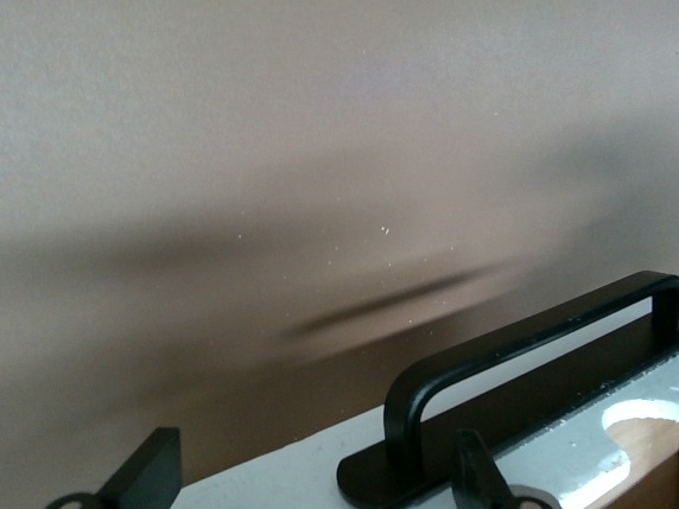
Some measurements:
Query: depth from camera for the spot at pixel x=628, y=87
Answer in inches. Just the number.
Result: 16.4
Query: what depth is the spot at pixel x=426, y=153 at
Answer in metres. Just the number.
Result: 0.324
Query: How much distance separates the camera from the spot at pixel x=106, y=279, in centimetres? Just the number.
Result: 24.1
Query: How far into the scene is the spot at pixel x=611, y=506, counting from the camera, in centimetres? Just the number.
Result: 20.9
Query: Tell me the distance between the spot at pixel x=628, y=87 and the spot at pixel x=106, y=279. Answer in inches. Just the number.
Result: 17.9
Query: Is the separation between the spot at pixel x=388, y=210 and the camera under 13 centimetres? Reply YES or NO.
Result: NO
